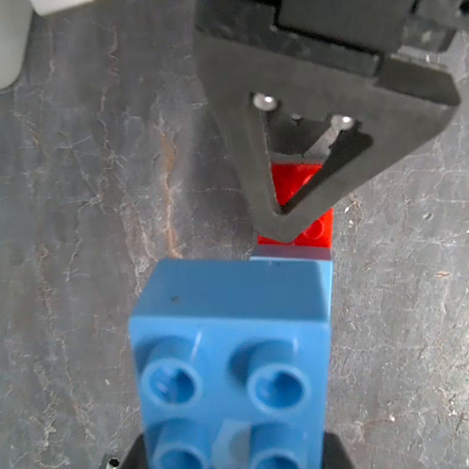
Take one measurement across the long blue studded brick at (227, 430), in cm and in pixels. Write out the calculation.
Real size: about 3.0 cm
Opposite edges: (144, 429), (322, 432)
Size in pixels = sqrt((322 - 144)^2 + (432 - 429)^2) = 178 px
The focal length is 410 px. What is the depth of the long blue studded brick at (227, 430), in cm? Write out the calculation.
Depth = focal length * real size / size in pixels = 410 * 3.0 / 178 = 6.9 cm
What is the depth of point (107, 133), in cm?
24.5
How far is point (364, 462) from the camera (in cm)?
24.7
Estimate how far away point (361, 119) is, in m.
0.108
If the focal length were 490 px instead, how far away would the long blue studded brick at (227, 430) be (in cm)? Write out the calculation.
Depth = focal length * real size / size in pixels = 490 * 3.0 / 178 = 8.3 cm
